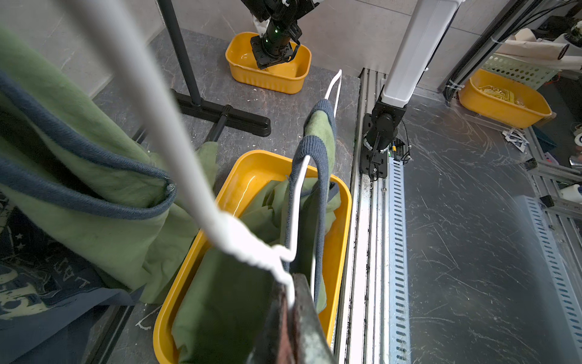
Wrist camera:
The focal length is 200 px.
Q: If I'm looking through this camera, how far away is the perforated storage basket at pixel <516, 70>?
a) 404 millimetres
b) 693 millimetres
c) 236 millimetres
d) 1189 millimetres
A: b
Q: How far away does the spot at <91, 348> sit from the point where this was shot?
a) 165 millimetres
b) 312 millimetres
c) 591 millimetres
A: b
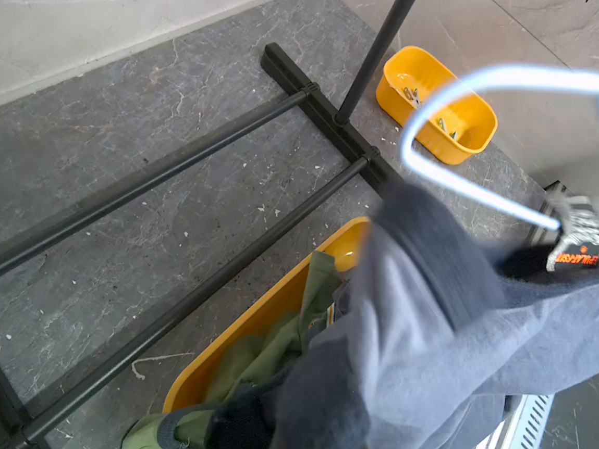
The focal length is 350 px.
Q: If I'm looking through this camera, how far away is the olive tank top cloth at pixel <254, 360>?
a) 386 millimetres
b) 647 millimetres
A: a
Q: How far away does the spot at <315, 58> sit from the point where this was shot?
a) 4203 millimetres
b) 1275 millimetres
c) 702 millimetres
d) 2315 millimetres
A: c
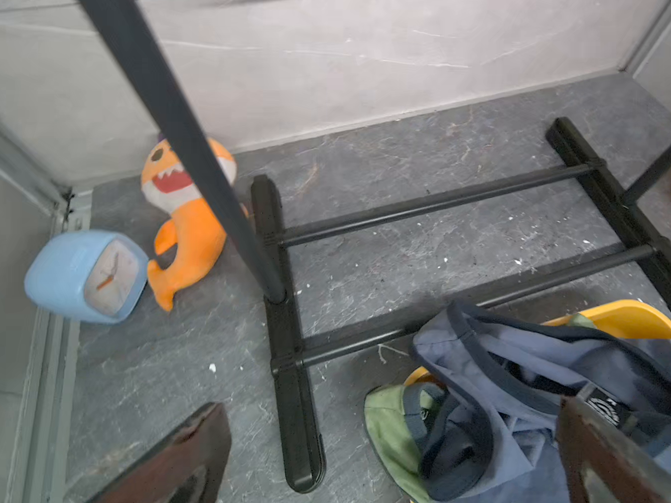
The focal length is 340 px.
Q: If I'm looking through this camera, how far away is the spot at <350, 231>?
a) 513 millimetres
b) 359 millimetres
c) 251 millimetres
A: a
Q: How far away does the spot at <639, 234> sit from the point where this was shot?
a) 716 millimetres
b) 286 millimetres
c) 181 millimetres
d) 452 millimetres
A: d
